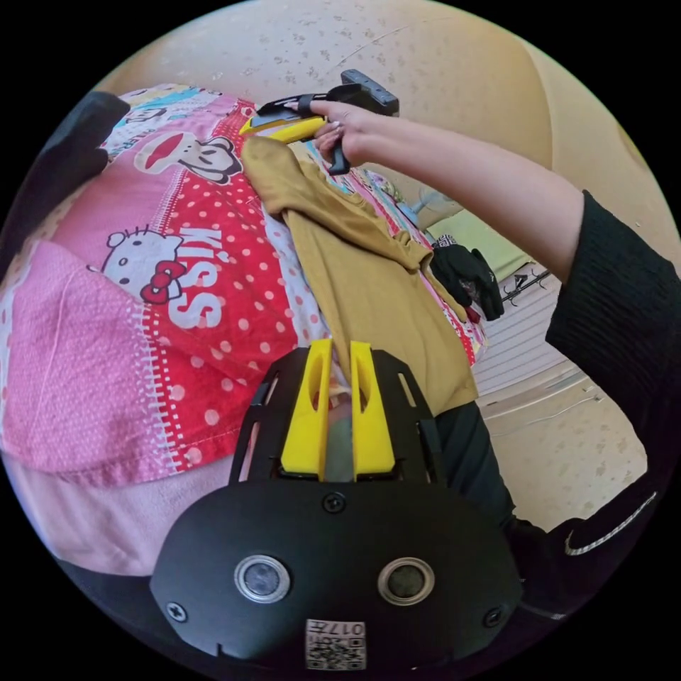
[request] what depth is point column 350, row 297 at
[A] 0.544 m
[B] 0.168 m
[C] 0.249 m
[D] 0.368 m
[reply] [C] 0.249 m
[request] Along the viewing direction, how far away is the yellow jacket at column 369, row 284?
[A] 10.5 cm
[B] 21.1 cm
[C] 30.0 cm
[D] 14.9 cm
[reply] [C] 30.0 cm
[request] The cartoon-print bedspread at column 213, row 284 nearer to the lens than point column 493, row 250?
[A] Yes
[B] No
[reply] [A] Yes
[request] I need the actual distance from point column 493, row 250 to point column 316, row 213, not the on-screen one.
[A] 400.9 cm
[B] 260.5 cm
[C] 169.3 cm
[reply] [B] 260.5 cm
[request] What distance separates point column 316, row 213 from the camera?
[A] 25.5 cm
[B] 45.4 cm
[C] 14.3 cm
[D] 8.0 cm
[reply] [A] 25.5 cm
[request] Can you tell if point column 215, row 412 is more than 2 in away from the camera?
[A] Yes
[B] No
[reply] [A] Yes
